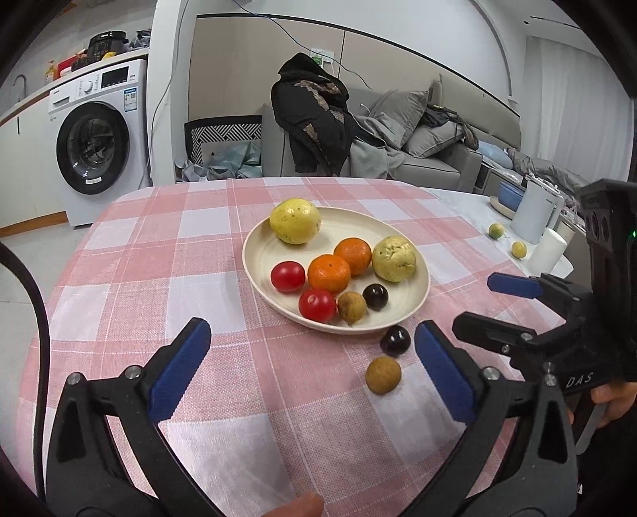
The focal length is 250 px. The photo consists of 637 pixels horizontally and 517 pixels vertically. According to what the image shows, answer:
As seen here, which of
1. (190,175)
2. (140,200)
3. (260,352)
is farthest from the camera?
(190,175)

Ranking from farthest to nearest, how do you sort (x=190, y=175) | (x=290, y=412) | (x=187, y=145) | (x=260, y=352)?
(x=187, y=145) → (x=190, y=175) → (x=260, y=352) → (x=290, y=412)

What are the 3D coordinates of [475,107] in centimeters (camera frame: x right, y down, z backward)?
(163.2, -141.9, -171.9)

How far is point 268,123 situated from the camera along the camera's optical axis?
121.3 centimetres

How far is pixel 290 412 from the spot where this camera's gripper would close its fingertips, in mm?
77

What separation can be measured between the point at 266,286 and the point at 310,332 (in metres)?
0.060

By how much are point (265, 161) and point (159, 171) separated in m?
0.634

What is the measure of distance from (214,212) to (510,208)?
107.0cm

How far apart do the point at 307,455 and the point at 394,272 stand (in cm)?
17.8

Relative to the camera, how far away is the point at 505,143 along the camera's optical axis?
2.048 metres

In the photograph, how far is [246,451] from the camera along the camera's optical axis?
0.110 meters

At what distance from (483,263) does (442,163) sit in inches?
52.78

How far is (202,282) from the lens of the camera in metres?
0.223

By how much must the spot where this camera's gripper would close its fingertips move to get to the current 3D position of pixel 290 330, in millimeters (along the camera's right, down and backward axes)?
(-18, 33, -65)

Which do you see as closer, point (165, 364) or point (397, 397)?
point (165, 364)

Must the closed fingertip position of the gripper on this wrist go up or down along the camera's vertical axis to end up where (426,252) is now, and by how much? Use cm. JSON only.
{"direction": "up", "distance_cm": 3.1}

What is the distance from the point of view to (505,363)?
172 millimetres

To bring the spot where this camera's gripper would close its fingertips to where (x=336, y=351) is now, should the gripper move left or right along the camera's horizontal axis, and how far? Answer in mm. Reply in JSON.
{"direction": "right", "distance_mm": 20}

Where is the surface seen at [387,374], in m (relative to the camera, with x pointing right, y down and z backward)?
(0.052, 0.086, -0.146)

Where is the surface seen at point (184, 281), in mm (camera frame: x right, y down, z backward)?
(-128, 32, -220)

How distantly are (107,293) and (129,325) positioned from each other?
59 millimetres

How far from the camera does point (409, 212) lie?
416 millimetres

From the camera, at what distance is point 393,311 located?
0.218 m

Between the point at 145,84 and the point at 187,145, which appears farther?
the point at 187,145

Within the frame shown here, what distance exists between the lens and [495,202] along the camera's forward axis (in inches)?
32.14

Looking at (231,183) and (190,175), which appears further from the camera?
(190,175)

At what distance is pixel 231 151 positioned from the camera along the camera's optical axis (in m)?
1.460
